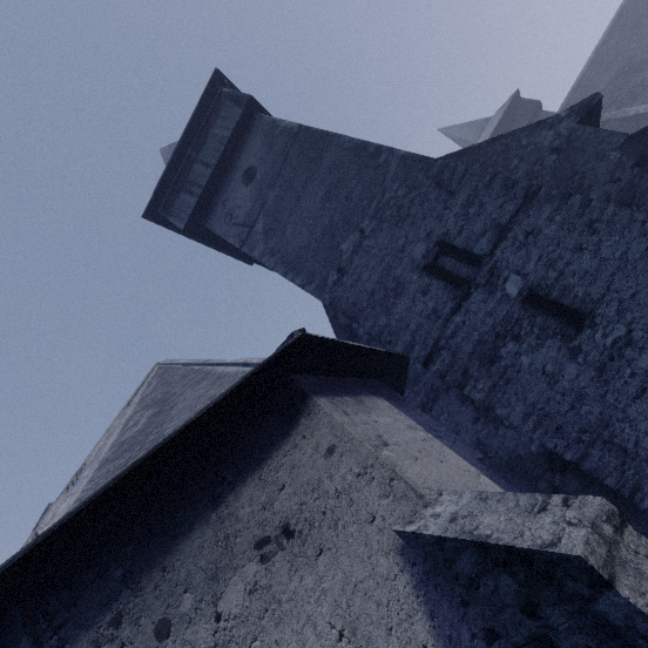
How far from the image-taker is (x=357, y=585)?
3388mm

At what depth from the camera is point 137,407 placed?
21.4 ft

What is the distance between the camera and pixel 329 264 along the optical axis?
7.63 meters

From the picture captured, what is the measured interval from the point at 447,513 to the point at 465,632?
0.84m

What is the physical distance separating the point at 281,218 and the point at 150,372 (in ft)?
14.7

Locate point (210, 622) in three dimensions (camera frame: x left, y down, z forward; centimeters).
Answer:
(98, 257, 334)

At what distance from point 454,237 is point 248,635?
5829mm

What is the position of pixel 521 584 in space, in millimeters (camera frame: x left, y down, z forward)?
(-1465, 1917, 2825)

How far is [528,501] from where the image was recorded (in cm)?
322

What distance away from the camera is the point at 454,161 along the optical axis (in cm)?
905

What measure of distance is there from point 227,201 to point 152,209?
2.47 metres

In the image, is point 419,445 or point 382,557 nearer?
point 382,557

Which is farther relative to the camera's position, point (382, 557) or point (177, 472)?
point (177, 472)

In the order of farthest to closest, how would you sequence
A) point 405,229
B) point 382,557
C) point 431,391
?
point 431,391 > point 405,229 > point 382,557

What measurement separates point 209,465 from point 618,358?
17.3 feet

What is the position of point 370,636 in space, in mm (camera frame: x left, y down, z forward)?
(-379, 2545, 3149)

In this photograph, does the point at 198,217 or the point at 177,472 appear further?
the point at 198,217

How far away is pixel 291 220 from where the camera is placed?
330 inches

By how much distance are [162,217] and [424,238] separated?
792cm

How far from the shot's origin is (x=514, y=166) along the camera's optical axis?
8.26 m

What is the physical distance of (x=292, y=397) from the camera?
4.74 meters

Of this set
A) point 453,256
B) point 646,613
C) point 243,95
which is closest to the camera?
point 646,613

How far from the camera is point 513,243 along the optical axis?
227 inches
